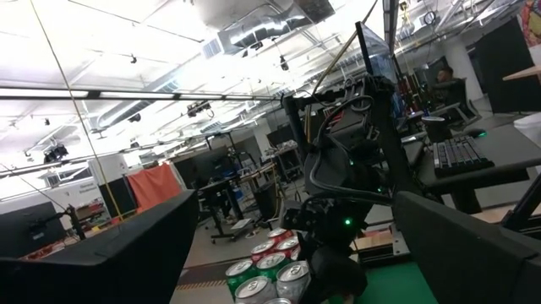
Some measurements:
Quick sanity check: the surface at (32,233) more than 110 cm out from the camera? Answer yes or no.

Yes

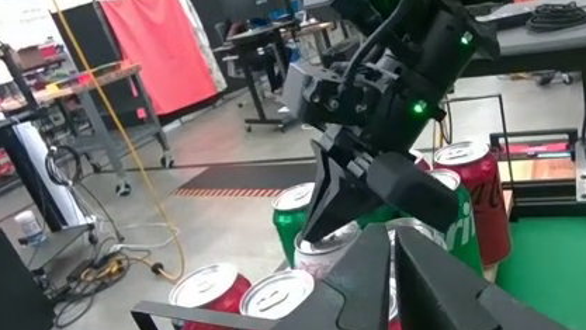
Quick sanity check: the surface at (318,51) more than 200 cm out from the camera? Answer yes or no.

Yes

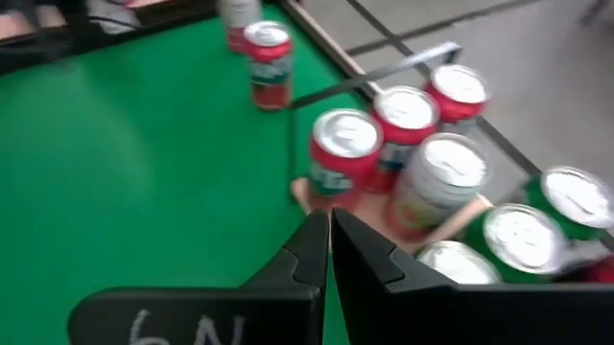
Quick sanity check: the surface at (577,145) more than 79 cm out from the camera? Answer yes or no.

Yes

